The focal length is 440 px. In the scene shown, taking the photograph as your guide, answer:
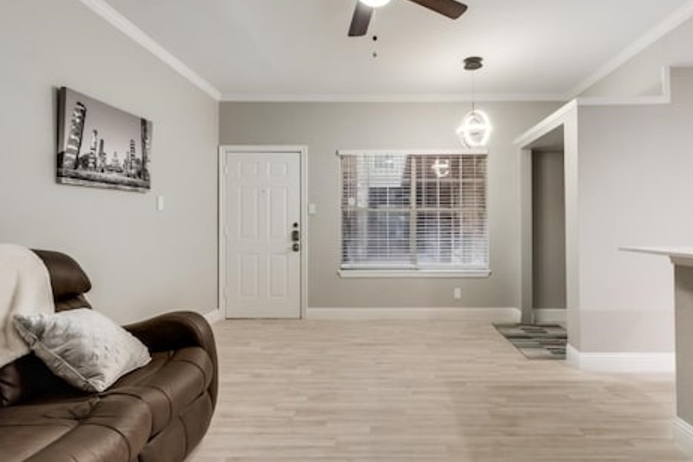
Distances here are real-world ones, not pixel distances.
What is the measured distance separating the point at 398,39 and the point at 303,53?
87cm

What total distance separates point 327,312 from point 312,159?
185 cm

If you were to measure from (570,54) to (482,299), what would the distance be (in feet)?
8.95

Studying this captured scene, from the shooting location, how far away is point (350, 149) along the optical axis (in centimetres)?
523

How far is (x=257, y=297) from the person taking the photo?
17.3 feet

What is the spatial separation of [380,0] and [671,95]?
2531 mm

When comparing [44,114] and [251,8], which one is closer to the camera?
[44,114]

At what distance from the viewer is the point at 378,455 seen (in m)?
2.16

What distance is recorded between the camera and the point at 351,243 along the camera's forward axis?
533 cm

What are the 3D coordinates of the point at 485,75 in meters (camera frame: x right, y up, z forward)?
(1.44, 1.61, 4.54)

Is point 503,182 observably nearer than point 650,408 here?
No

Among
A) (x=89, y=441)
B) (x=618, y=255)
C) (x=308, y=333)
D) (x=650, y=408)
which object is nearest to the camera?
(x=89, y=441)

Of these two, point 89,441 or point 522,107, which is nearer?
point 89,441

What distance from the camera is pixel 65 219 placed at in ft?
8.88

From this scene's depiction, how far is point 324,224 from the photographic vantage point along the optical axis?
207 inches

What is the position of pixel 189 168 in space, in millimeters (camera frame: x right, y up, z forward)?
(-1628, 645, 4507)

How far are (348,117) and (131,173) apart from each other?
2675 millimetres

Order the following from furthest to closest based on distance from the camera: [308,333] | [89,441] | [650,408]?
1. [308,333]
2. [650,408]
3. [89,441]

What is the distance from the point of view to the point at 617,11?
3170 millimetres

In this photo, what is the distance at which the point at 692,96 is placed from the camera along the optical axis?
133 inches

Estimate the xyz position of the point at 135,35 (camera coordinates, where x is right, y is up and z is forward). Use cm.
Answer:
(-166, 154, 342)

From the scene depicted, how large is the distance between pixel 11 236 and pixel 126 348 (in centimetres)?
99

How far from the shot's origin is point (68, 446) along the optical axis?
4.28 ft
